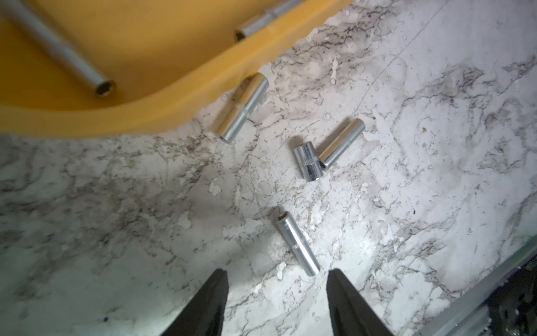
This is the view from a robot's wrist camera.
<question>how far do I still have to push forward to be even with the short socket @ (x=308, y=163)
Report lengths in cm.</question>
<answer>5.5cm more.</answer>
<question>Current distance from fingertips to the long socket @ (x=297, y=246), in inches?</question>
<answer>Around 1.4in to the long socket @ (x=297, y=246).</answer>
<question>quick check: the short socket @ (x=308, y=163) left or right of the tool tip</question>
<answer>Pretty sure it's right.</answer>
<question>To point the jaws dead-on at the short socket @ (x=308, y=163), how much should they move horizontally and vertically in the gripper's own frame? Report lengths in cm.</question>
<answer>It's 2.4cm right and 3.4cm up.</answer>
